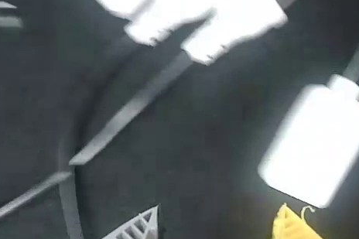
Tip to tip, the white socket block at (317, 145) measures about 5.2 centimeters.
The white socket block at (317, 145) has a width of 3.5 centimeters.
